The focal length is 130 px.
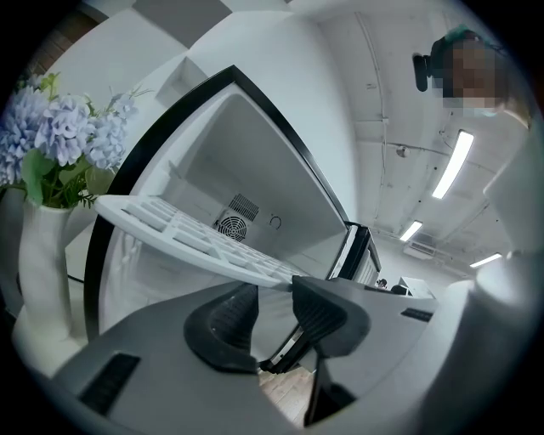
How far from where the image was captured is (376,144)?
145.2cm

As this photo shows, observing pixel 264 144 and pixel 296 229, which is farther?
pixel 296 229

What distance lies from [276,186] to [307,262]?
21.7 cm

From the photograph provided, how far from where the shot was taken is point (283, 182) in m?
0.244

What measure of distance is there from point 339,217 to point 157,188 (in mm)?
320

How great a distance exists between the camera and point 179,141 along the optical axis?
9.4 cm

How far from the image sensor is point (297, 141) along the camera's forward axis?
161 millimetres

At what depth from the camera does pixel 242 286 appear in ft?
0.249

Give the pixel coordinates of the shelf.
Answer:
[186, 234]

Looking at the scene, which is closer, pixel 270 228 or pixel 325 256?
pixel 325 256

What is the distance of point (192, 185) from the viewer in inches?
10.43

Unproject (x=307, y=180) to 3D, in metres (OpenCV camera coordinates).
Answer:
(0.057, -0.058, 0.203)

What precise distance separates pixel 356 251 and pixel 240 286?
30.1 cm

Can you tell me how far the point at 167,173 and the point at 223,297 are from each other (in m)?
0.141

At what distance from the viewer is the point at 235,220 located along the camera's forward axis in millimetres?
331

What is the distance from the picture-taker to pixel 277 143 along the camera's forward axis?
16.0cm

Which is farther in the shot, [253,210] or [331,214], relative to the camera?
[253,210]

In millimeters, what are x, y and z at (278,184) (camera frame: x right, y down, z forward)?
(12, -65, 263)
